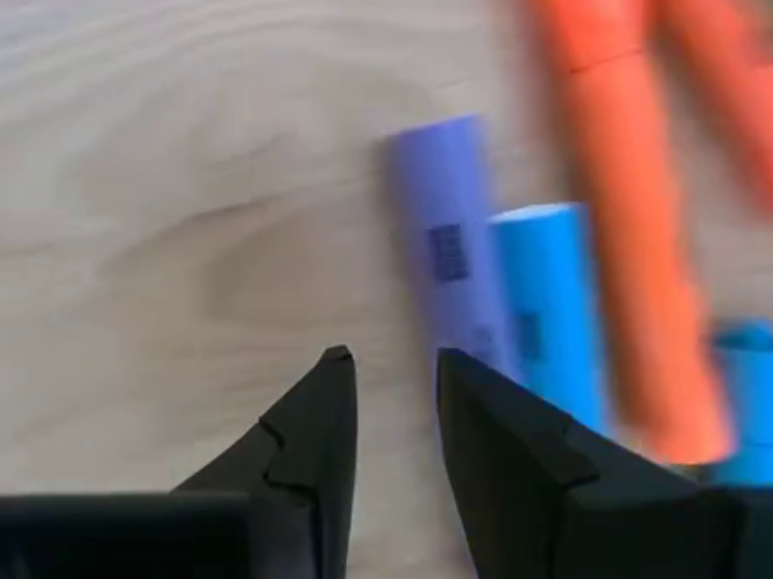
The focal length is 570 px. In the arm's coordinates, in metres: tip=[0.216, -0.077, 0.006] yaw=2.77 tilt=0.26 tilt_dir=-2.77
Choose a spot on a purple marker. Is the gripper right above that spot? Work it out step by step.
Purple marker: pixel (448, 247)
Going straight down, the gripper lands at: (368, 340)
Offset right in the image: about 0.016 m
Offset up in the image: about 0.022 m
Image right, in the arm's axes = (cos(yaw), sin(yaw)) = (cos(2.77), sin(2.77)) = (-0.932, 0.363)
Image up, in the arm's axes = (-sin(yaw), cos(yaw)) = (-0.363, -0.932)
Move = offset right * image right + offset up * image up = 0.016 * (-0.932, 0.363) + 0.022 * (-0.363, -0.932) = (-0.023, -0.015) m
New position = tip + move = (0.216, -0.077) + (-0.023, -0.015) = (0.193, -0.092) m
Distance to move = sqrt((-0.023)^2 + (-0.015)^2) = 0.027 m
Lined up (within 0.02 m)? 0.027 >= 0.02, so no
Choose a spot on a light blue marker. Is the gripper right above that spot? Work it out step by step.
Light blue marker: pixel (544, 306)
Going straight down, the gripper lands at: (368, 340)
Offset right in the image: about 0.036 m
Offset up in the image: about 0.010 m
Image right, in the arm's axes = (cos(yaw), sin(yaw)) = (cos(2.77), sin(2.77)) = (-0.932, 0.363)
Image up, in the arm's axes = (-sin(yaw), cos(yaw)) = (-0.363, -0.932)
Move = offset right * image right + offset up * image up = 0.036 * (-0.932, 0.363) + 0.010 * (-0.363, -0.932) = (-0.037, 0.004) m
New position = tip + move = (0.216, -0.077) + (-0.037, 0.004) = (0.179, -0.073) m
Distance to move = sqrt((-0.037)^2 + 0.004^2) = 0.037 m
Lined up (within 0.02 m)? 0.037 >= 0.02, so no
